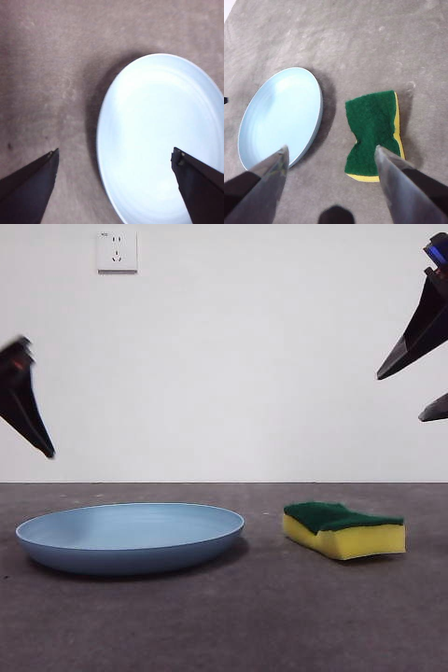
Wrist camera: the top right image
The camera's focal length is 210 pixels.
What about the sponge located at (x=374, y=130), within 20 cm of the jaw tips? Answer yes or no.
yes

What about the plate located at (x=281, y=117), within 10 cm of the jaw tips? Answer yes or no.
no

